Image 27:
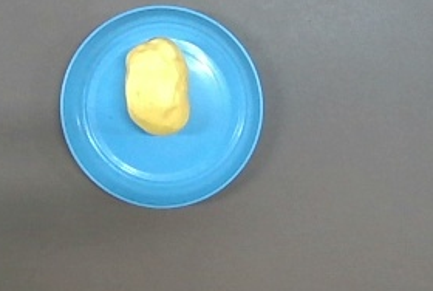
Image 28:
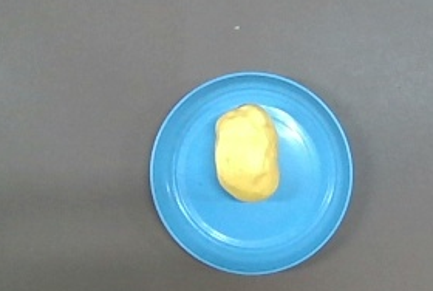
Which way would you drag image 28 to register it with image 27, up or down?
Up.
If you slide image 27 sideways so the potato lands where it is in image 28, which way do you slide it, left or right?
Right.
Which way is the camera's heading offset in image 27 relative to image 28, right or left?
Right.
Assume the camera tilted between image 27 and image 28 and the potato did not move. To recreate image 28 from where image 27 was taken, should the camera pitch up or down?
Up.
